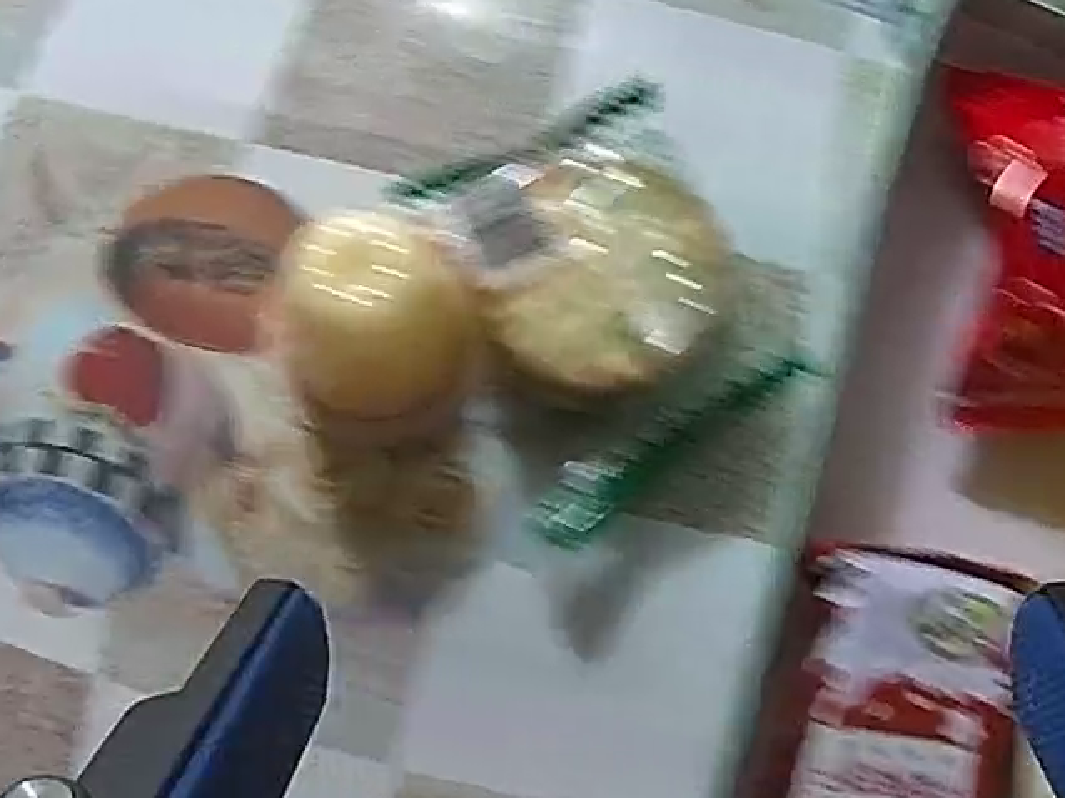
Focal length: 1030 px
Find the true width of the pale yellow round snack at (625, 294). (in mm)
roughly 35 mm
